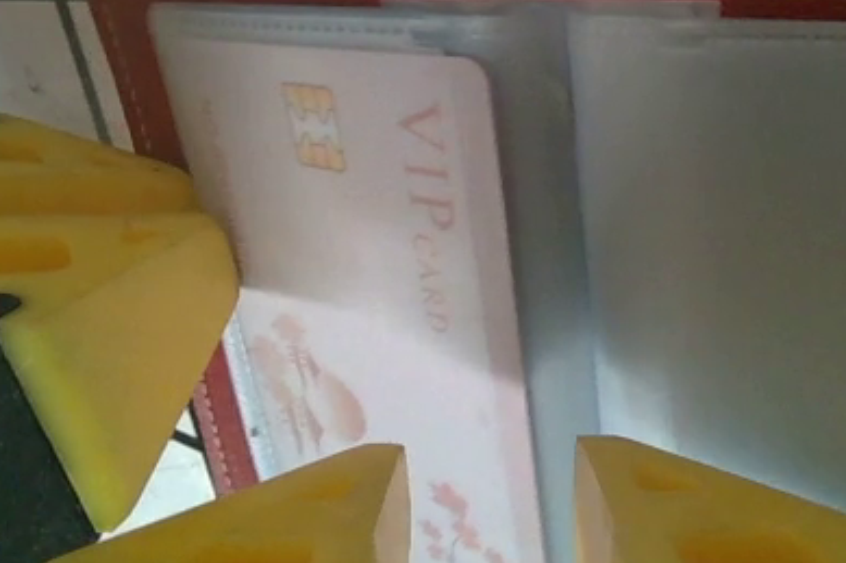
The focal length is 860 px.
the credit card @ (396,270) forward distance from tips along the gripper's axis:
0.9in.
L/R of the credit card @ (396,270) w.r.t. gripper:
Left.
